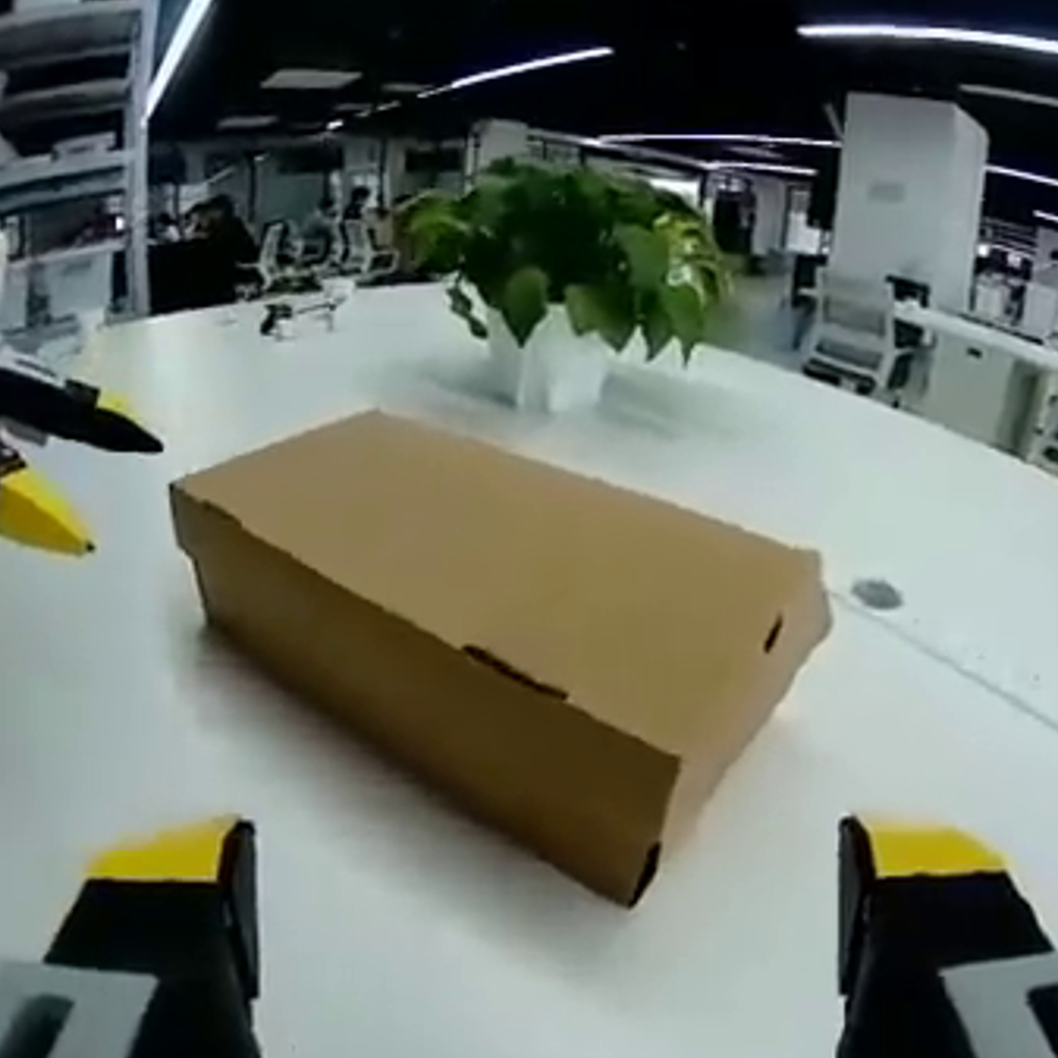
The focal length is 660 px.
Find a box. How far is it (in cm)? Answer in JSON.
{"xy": [497, 620], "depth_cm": 23.2}
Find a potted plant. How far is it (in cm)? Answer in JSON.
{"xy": [560, 265], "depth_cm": 63.3}
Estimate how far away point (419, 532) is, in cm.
28.4
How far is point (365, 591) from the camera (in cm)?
24.3
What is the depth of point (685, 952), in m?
0.20
